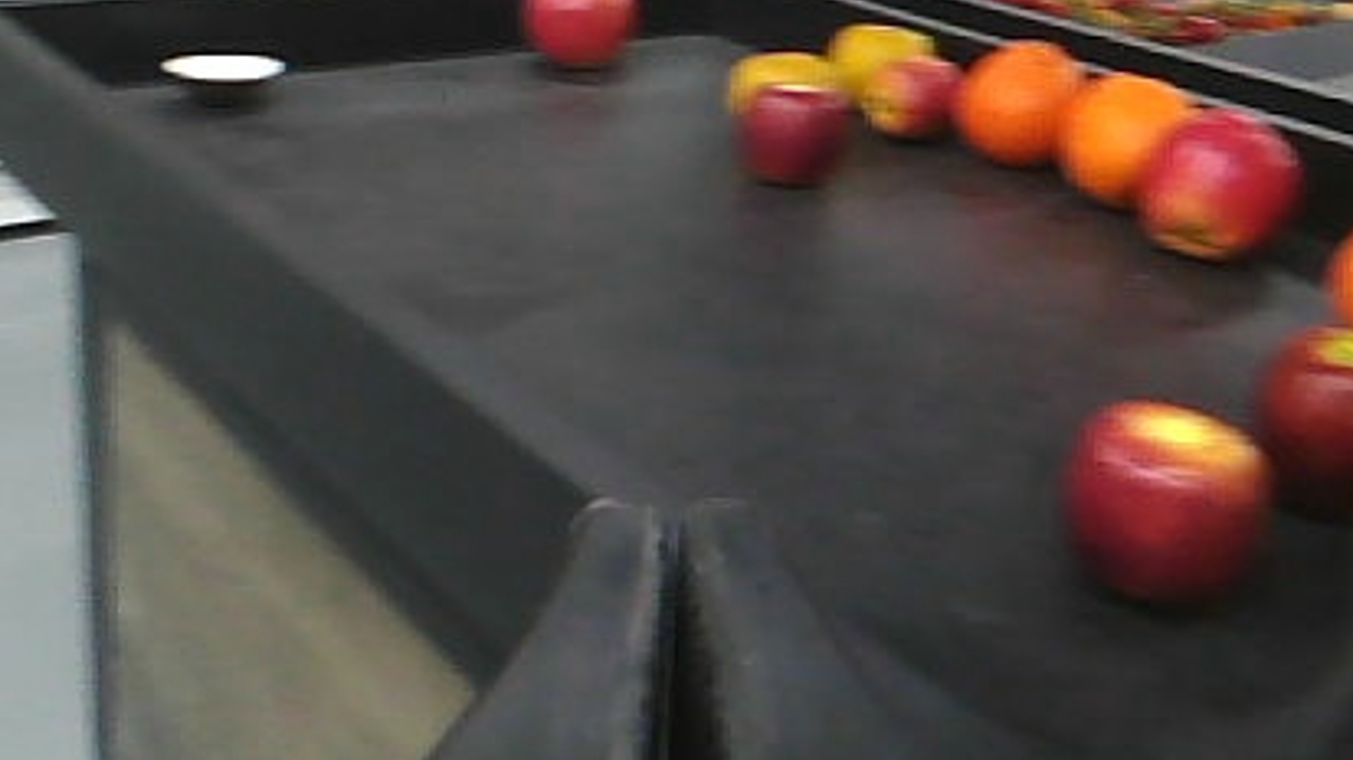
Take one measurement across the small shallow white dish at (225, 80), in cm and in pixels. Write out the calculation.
True size ≈ 6.2 cm
Opposite edges: (175, 80), (273, 80)
Size in pixels = 273 − 175 = 98 px
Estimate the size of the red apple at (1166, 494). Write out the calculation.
True size ≈ 8.1 cm
Opposite edges: (1140, 600), (1187, 410)
Size in pixels = √((1187 − 1140)² + (600 − 410)²) = 196 px
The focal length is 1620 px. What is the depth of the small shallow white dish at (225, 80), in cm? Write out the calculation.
Distance = focal length × true size ÷ size in pixels = 1620 × 6.2 ÷ 98 = 102.5 cm
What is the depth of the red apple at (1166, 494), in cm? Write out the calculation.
Distance = focal length × true size ÷ size in pixels = 1620 × 8.1 ÷ 196 = 66.9 cm
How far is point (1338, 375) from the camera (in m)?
0.68
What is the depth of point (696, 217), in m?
0.97
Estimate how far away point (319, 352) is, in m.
0.75
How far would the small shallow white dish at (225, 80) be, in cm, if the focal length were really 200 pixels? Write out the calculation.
Distance = focal length × true size ÷ size in pixels = 200 × 6.2 ÷ 98 = 12.7 cm
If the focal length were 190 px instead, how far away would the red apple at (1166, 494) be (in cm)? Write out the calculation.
Distance = focal length × true size ÷ size in pixels = 190 × 8.1 ÷ 196 = 7.9 cm
